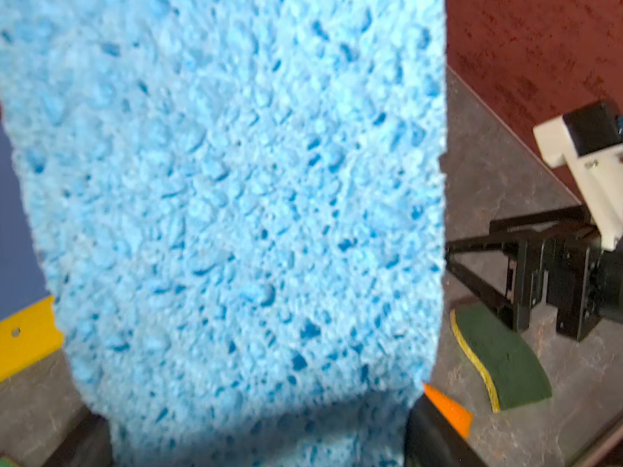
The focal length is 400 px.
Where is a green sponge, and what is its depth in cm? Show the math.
Position in the image: (508, 366)
Opposite edges: (474, 367), (524, 341)
Size in pixels = √((524 − 474)² + (367 − 341)²) = 56 px
Real size ≈ 6.8 cm
Distance = focal length × real size ÷ size in pixels = 400 × 6.8 ÷ 56 = 48.6 cm
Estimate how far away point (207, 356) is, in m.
0.076
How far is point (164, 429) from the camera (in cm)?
8.0
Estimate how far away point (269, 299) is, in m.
0.074
